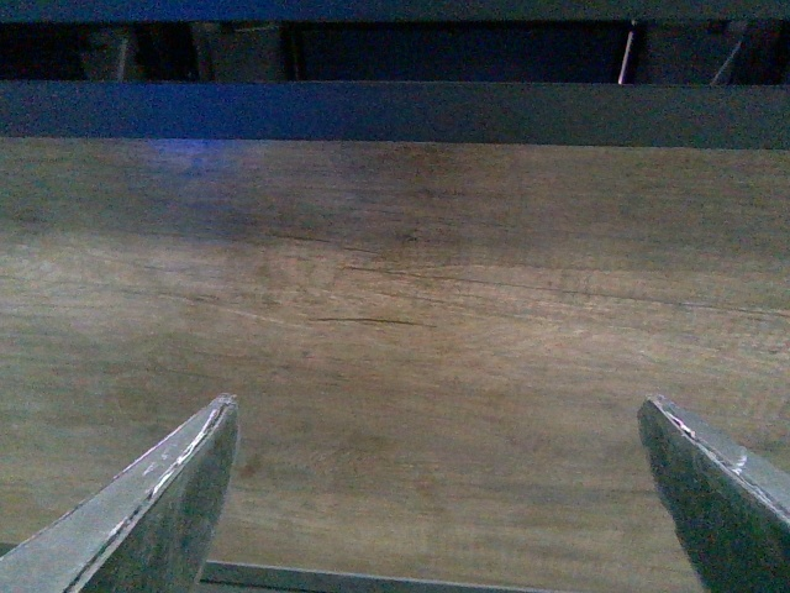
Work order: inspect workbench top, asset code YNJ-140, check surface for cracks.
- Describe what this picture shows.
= A bare brown wood-grain surface with a dark bar along its far edge, seen between two worn gripper fingers.
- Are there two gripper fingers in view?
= Yes, one shows at the lower left and one at the lower right.
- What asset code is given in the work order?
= YNJ-140
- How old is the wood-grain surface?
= Can't tell from the photo.
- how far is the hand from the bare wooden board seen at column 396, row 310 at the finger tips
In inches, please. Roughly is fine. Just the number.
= 9
